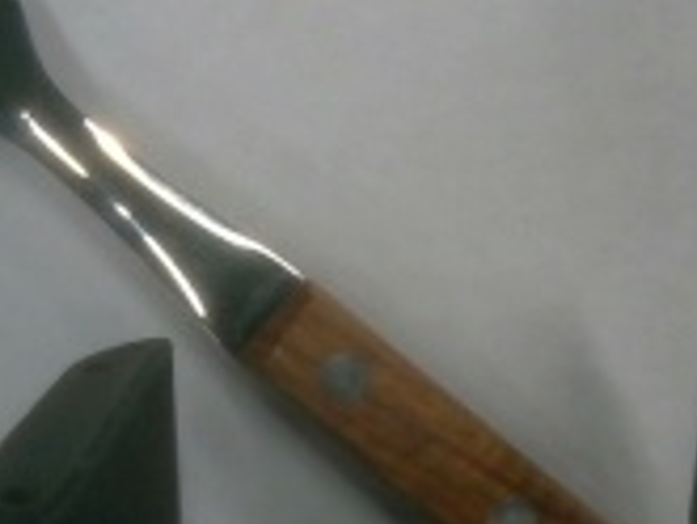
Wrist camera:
the spot at pixel (166, 382) vs the spot at pixel (48, 31) nearer	the spot at pixel (166, 382)
spatial distance the spot at pixel (166, 382) to the fork seen at (390, 412)	34 mm
the fork seen at (390, 412) observed depth	116 mm
distance the spot at pixel (690, 23) to the spot at pixel (432, 35)	35 mm
camera depth of the spot at pixel (572, 162)	125 mm
measured depth of the spot at pixel (158, 437)	89 mm
distance from camera to the spot at pixel (690, 23)	126 mm
depth reading for the spot at pixel (432, 35)	124 mm
